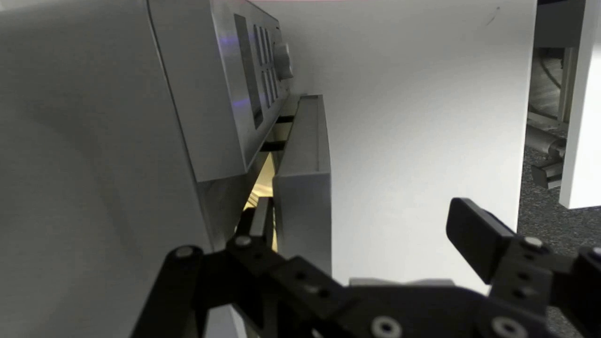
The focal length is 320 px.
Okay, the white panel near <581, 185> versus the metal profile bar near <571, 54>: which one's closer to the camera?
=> The white panel sits closer.
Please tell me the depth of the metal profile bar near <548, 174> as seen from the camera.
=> About 60.4 cm.
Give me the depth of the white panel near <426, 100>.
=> Roughly 37.2 cm from the viewpoint.
